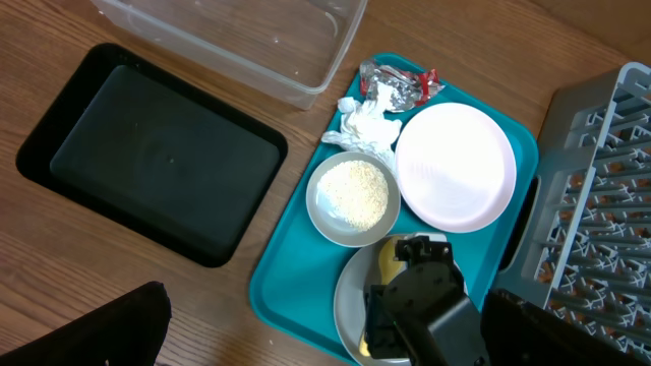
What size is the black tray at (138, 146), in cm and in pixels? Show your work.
Physical span ≈ 27.2 cm
Edge pixels: (54, 101), (255, 210)
Apparent span = sqrt((255 - 54)^2 + (210 - 101)^2) = 229 px
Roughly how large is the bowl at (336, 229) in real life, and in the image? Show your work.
Physical span ≈ 12.2 cm
Edge pixels: (306, 199), (400, 199)
Apparent span = 400 - 306 = 94 px
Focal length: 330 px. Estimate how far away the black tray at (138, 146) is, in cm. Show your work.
Depth = focal length * physical span / apparent span = 330 * 27.2 / 229 = 39.2 cm
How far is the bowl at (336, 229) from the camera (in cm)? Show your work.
Depth = focal length * physical span / apparent span = 330 * 12.2 / 94 = 42.8 cm
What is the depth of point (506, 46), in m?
0.529
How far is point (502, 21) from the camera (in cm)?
53.4
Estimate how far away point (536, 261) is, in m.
0.418
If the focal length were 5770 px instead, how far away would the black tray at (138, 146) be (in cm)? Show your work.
Depth = focal length * physical span / apparent span = 5770 * 27.2 / 229 = 685.3 cm
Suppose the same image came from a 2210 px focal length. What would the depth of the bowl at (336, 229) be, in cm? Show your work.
Depth = focal length * physical span / apparent span = 2210 * 12.2 / 94 = 286.8 cm
